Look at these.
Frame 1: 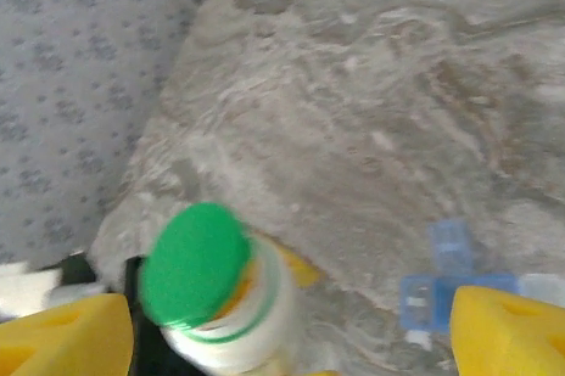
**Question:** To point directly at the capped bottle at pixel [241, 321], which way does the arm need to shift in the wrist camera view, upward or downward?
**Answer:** down

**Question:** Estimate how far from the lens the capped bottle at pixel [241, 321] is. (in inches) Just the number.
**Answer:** 5.9

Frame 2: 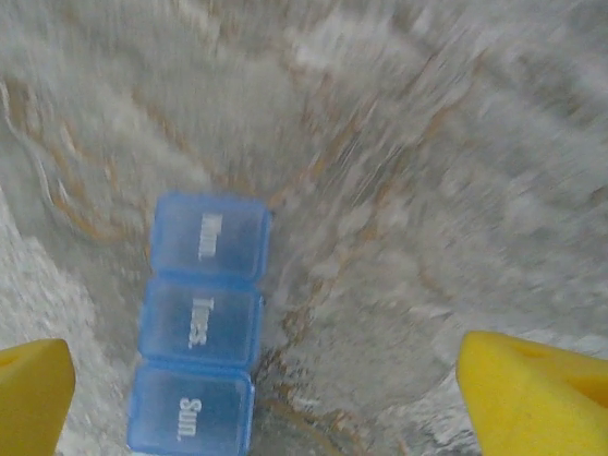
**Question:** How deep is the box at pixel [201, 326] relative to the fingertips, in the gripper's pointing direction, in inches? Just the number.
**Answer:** 1.6

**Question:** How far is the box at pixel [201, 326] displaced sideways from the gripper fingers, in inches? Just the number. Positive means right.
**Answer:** -0.8

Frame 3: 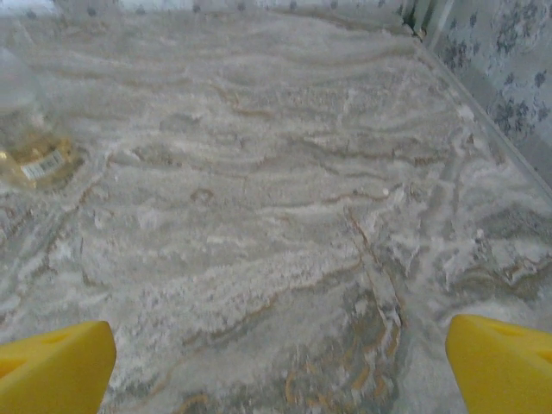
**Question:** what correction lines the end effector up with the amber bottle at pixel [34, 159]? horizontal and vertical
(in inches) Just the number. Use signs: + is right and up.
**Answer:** (-5.9, +0.4)

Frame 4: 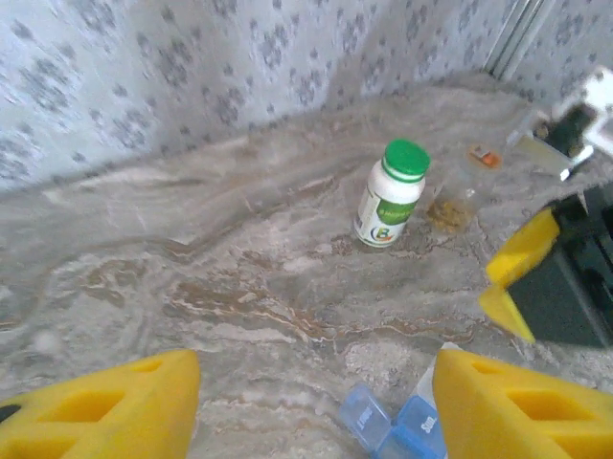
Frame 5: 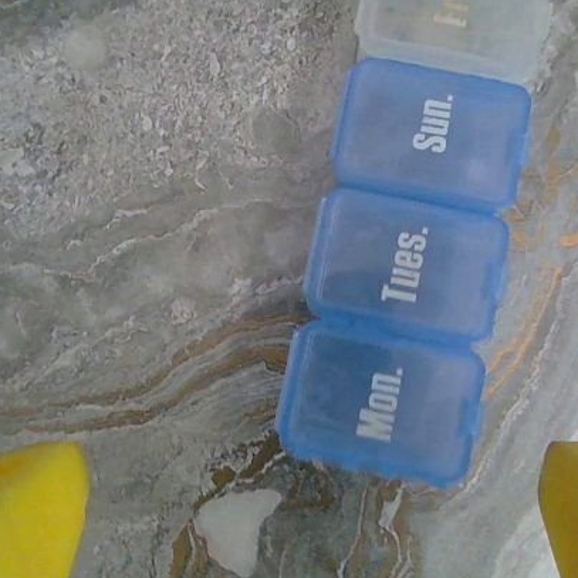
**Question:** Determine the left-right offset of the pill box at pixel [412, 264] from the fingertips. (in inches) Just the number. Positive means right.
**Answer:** +0.8

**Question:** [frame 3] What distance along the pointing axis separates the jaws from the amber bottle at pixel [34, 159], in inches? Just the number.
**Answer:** 5.1

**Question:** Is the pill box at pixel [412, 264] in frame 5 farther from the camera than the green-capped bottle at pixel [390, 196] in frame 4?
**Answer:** no

